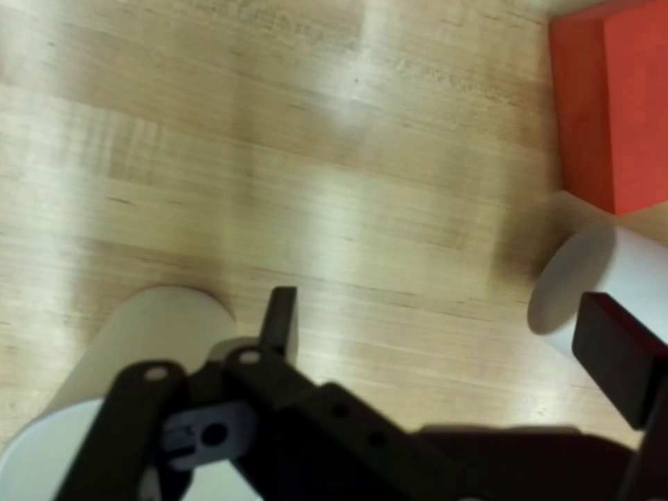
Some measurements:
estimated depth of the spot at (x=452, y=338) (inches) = 10.0
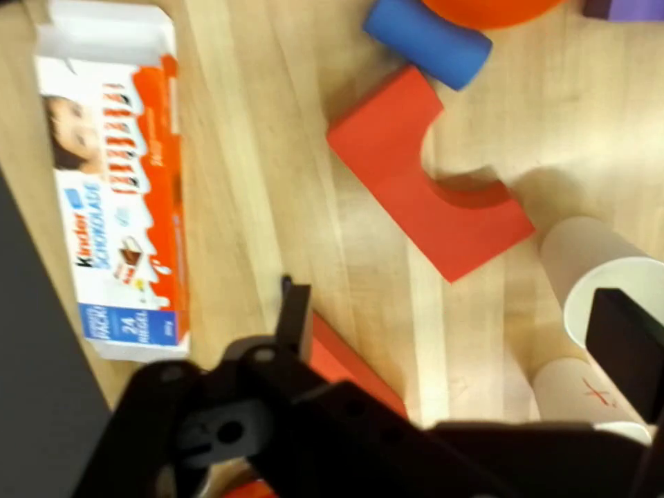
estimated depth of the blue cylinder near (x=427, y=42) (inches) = 12.1
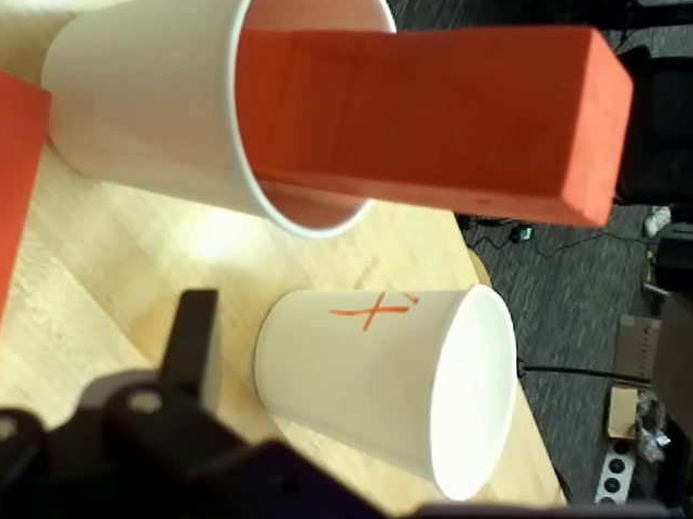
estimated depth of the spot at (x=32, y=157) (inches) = 7.9
